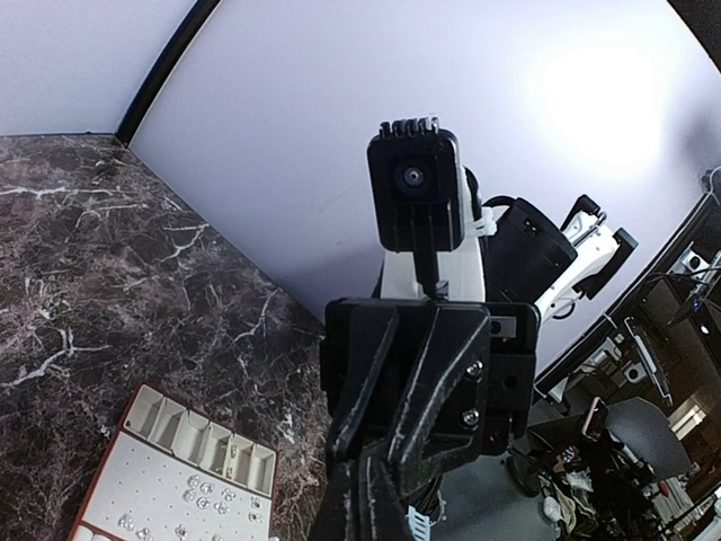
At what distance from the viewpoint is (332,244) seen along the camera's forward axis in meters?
0.71

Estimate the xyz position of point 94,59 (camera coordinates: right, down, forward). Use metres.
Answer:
(-0.443, -0.367, 0.495)

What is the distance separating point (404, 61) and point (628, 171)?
457 millimetres

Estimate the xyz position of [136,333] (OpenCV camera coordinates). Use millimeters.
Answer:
(-233, 66, 374)

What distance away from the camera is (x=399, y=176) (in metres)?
0.15

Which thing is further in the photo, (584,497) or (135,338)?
(584,497)

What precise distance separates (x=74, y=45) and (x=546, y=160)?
2.698 feet

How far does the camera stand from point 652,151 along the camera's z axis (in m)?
0.55

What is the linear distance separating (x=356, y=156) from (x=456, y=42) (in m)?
0.28

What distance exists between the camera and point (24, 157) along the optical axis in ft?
1.34

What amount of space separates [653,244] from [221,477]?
797 millimetres

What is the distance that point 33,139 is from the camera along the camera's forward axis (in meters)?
0.45

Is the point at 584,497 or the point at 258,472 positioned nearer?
the point at 258,472

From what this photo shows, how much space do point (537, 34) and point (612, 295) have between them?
0.51 m

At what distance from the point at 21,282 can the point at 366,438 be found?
0.39m

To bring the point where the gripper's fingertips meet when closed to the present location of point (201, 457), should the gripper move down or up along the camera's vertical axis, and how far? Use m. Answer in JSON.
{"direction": "down", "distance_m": 0.108}

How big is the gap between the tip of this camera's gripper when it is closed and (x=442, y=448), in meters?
0.05

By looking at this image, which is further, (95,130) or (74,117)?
(95,130)

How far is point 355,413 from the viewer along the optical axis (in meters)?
0.11

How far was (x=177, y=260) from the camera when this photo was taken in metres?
0.52

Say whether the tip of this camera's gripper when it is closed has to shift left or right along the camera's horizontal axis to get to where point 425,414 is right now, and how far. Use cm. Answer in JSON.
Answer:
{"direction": "right", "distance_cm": 2.0}

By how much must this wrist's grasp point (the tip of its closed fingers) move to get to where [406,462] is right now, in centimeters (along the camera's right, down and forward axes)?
(1.3, -0.2, 0.5)

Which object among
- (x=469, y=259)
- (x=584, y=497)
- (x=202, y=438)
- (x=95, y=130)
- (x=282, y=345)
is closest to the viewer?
(x=469, y=259)

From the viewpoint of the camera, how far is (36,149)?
0.44 metres

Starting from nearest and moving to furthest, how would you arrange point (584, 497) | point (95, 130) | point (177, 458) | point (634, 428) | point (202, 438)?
point (177, 458)
point (202, 438)
point (95, 130)
point (584, 497)
point (634, 428)

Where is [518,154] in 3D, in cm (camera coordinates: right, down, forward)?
(29.2, -20.4, 61.0)

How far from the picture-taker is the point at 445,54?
588 millimetres
